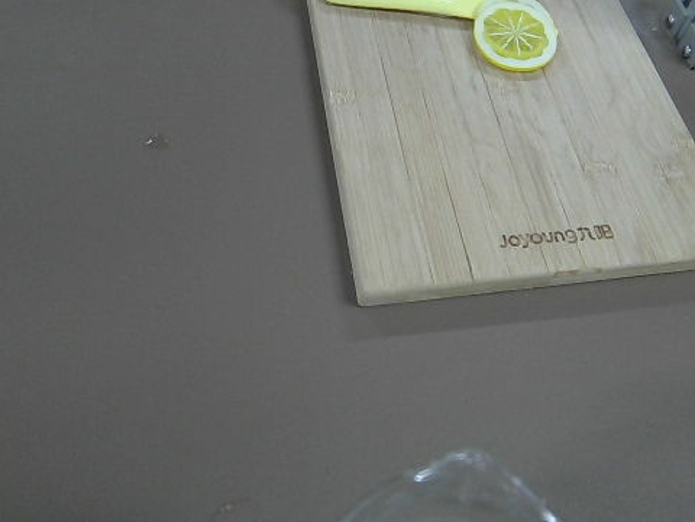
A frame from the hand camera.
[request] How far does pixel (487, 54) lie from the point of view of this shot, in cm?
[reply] Its depth is about 45.2 centimeters.
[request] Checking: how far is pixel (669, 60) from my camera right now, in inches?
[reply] The camera is 19.1 inches from pixel (669, 60).
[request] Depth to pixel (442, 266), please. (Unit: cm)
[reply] It's about 37.3 centimeters away.
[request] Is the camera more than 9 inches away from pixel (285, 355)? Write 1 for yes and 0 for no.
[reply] 1
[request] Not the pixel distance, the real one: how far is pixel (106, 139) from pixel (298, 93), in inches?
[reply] Around 5.0 inches.
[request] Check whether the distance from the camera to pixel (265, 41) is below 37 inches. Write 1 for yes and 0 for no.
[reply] 1
